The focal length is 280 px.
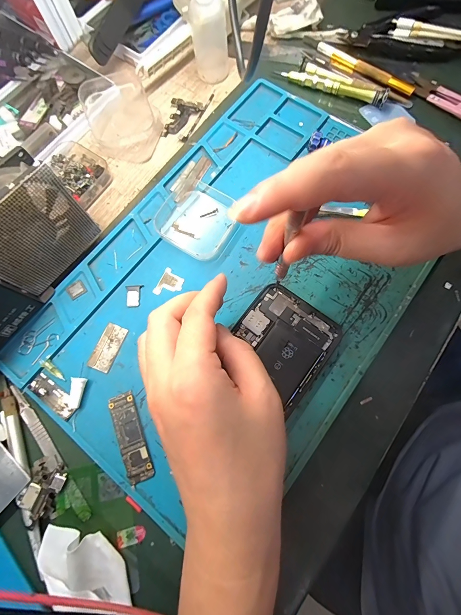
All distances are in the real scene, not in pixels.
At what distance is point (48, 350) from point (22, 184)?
12.7cm

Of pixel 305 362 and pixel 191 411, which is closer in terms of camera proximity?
pixel 191 411

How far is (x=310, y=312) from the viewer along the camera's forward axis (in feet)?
0.761

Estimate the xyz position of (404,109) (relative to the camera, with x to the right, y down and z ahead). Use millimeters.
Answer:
(179, -204, 289)

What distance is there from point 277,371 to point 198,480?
103mm

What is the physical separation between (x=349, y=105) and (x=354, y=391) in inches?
11.47

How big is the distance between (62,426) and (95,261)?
0.456 ft

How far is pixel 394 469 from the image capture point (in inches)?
13.56

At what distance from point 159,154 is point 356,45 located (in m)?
0.243

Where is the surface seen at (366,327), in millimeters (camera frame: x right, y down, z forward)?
(112, 16, 231)

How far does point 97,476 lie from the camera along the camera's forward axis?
0.208m

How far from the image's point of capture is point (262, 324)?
229 mm

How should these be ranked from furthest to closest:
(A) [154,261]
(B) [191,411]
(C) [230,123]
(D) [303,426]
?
(C) [230,123]
(A) [154,261]
(D) [303,426]
(B) [191,411]

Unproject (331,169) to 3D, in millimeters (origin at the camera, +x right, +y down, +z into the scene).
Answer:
(41, -55, 113)

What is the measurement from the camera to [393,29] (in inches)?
11.87

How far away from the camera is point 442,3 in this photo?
0.309 meters

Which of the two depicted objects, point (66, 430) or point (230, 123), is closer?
point (66, 430)

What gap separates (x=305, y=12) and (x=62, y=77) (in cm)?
27.7

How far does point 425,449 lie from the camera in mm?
328

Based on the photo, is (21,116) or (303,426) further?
(21,116)

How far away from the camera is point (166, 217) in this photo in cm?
26.1

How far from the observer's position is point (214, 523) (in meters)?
0.133

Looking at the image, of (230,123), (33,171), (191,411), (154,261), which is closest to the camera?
(191,411)
